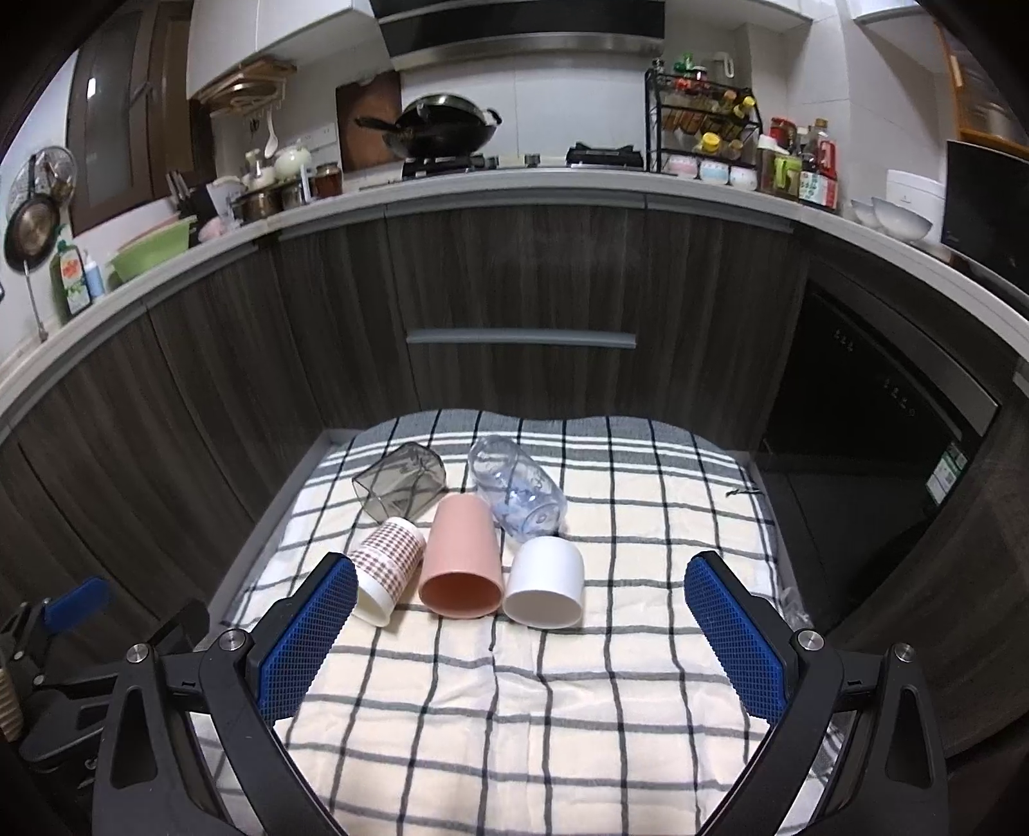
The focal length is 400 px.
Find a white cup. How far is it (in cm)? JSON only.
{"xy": [548, 576], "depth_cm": 30.3}
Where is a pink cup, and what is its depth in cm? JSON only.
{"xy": [469, 588], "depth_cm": 34.4}
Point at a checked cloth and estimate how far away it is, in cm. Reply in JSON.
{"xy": [612, 724], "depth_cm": 25.2}
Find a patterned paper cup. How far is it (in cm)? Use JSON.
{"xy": [387, 555], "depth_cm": 33.3}
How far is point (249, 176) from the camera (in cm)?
100.8
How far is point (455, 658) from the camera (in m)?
0.306
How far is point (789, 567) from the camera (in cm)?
75.2
